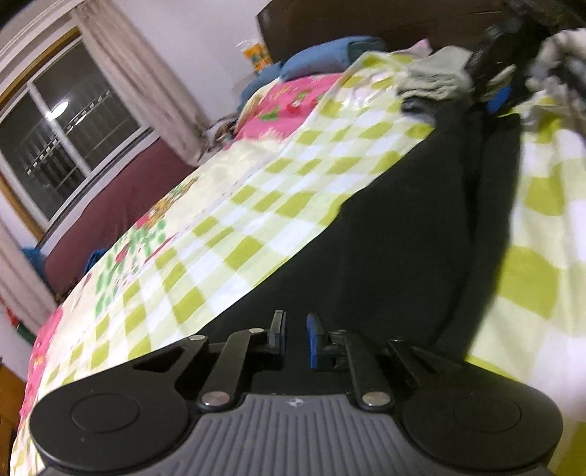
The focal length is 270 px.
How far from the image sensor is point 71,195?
5.298 ft

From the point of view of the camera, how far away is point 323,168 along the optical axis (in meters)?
0.465

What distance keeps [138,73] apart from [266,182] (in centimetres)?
180.4

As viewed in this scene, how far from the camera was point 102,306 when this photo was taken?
0.544 metres

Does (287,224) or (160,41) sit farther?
(160,41)

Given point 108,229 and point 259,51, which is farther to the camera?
point 108,229

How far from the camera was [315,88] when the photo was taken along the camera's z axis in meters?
0.689

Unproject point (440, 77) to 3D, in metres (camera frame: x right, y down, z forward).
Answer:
(0.231, -0.282, 0.326)

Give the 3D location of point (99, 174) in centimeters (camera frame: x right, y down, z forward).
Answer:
(-154.5, -62.1, 167.6)

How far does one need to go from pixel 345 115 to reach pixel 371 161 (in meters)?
0.278

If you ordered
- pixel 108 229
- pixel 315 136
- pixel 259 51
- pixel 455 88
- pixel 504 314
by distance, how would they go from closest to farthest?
1. pixel 504 314
2. pixel 455 88
3. pixel 315 136
4. pixel 259 51
5. pixel 108 229

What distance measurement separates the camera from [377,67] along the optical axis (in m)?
0.587

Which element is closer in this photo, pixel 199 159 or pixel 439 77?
pixel 439 77

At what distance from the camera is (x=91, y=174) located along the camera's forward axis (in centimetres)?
166.6

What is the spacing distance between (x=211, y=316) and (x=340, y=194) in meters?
0.222

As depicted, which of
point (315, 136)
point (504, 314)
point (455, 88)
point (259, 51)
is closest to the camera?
point (504, 314)

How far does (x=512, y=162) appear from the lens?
0.719 feet

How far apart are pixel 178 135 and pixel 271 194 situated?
1.673 m

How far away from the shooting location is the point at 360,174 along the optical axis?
36.3 cm

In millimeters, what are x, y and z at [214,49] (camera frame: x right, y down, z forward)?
(-626, -1558, 1595)

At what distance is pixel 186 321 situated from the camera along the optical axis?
1.059 ft

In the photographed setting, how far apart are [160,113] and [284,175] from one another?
1.695m

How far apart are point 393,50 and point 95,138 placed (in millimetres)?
2221
